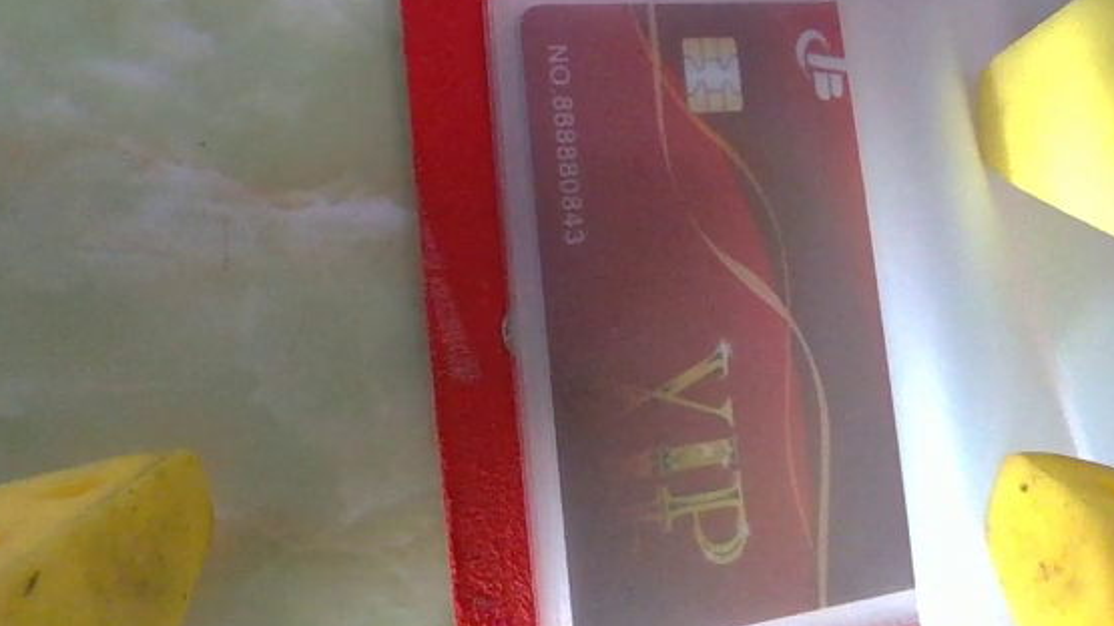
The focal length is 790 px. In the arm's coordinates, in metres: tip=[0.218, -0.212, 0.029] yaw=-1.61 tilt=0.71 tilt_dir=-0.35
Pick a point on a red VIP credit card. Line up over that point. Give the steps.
Red VIP credit card: at (699, 320)
Where the gripper would land: (573, 430)
Error right in the picture ≈ 0.017 m
Error up in the picture ≈ 0.015 m
Picture right, in the arm's axes = (cos(yaw), sin(yaw)) = (cos(-1.61), sin(-1.61)) = (-0.039, -0.999)
Picture up, in the arm's axes = (-sin(yaw), cos(yaw)) = (0.999, -0.039)
Move = error right × picture right + error up × picture up = 0.017 × (-0.039, -0.999) + 0.015 × (0.999, -0.039) = (0.014, -0.018) m
Target = tip + move = (0.218, -0.212) + (0.014, -0.018) = (0.232, -0.230) m
Length of the move = √(0.014² + (-0.018)²) = 0.023 m
Lined up before moving (within 0.02 m)? 0.023 ≥ 0.02, so no
